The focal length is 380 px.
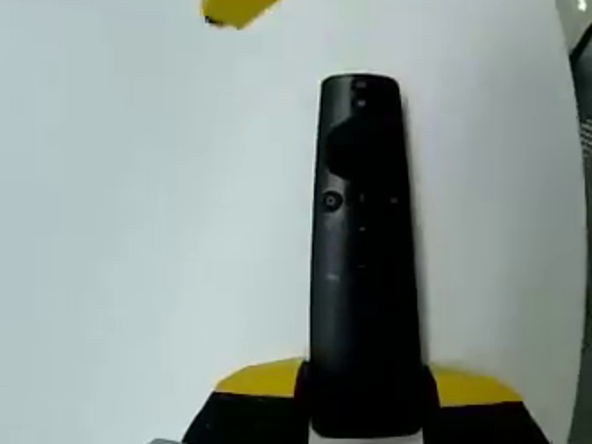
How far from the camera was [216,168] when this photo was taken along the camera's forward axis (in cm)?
17.0

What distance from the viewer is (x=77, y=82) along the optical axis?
219 millimetres

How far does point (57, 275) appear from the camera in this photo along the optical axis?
0.538 ft

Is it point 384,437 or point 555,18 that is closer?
point 384,437

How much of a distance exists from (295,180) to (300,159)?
1.1 centimetres

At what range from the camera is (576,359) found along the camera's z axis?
0.107m

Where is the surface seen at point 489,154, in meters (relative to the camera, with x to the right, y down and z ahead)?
(0.084, -0.029, 0.147)

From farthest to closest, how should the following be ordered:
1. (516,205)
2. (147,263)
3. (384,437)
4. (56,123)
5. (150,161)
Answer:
(56,123) → (150,161) → (147,263) → (516,205) → (384,437)

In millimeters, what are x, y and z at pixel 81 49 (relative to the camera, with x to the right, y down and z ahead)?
(-174, -123, 237)

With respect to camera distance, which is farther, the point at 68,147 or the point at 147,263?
the point at 68,147

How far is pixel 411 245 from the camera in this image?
0.123 meters

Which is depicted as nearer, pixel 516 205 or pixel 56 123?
pixel 516 205

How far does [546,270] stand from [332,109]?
4.18 inches

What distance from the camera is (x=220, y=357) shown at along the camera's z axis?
138 millimetres

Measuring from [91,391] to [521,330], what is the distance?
0.587 feet

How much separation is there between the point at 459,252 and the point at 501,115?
0.074m

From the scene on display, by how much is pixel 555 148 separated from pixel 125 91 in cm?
23.8

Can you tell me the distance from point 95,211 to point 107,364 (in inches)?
2.95

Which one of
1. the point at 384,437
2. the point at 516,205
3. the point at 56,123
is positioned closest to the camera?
the point at 384,437

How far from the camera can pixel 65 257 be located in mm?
167

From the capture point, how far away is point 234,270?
5.92 inches

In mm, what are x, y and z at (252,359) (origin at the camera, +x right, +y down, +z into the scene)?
(-18, 52, 136)

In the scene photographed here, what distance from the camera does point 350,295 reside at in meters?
0.117
